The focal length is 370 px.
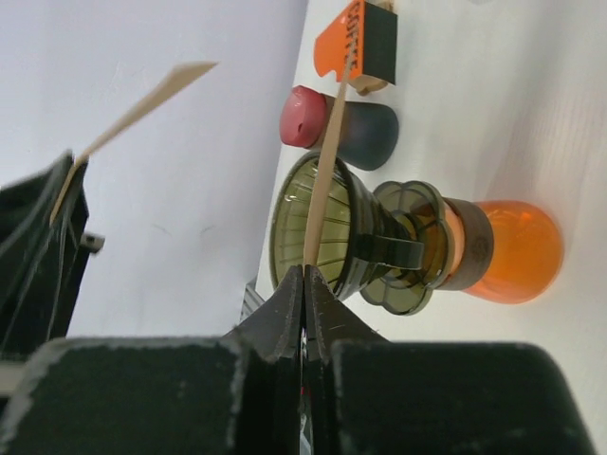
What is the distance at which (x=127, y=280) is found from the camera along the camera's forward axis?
0.768m

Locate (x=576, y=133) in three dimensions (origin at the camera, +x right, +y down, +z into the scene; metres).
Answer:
(0.212, -0.076, 0.290)

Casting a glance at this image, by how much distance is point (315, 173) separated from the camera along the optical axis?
0.254m

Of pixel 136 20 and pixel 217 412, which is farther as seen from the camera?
pixel 136 20

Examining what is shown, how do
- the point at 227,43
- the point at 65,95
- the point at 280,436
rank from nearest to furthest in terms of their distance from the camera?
the point at 280,436 → the point at 65,95 → the point at 227,43

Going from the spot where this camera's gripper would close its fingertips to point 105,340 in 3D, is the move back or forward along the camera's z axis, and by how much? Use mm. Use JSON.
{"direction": "back", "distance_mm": 115}

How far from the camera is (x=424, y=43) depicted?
17.65 inches

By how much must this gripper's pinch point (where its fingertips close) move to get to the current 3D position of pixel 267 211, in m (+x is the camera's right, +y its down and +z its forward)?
(-0.091, -0.059, 0.720)

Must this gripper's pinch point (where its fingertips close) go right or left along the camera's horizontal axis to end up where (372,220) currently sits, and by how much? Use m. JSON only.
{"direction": "right", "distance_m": 0.036}

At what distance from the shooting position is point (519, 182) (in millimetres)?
326

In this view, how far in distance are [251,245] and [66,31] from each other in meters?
0.528

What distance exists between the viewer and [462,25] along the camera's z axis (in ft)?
1.316

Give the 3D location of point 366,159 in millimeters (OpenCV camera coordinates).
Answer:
(75, -90, 476)

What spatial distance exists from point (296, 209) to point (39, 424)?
24.3 centimetres

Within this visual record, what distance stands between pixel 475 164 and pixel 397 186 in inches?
5.85

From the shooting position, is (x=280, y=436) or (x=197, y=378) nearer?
(x=197, y=378)

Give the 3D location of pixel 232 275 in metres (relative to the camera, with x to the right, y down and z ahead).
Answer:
(-0.175, 0.106, 0.869)

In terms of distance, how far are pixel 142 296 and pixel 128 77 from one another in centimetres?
43.9

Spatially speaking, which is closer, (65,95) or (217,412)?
(217,412)

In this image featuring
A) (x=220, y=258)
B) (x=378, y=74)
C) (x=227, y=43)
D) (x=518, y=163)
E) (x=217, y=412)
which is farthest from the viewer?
(x=220, y=258)

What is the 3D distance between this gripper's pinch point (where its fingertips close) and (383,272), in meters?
0.105

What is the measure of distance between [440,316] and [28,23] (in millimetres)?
767

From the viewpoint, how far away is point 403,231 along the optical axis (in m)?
0.243

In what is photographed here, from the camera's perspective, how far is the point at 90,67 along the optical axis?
654 mm

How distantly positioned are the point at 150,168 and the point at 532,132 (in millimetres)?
660

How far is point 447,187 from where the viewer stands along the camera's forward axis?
0.396 m

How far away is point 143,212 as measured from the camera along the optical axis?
75.1 centimetres
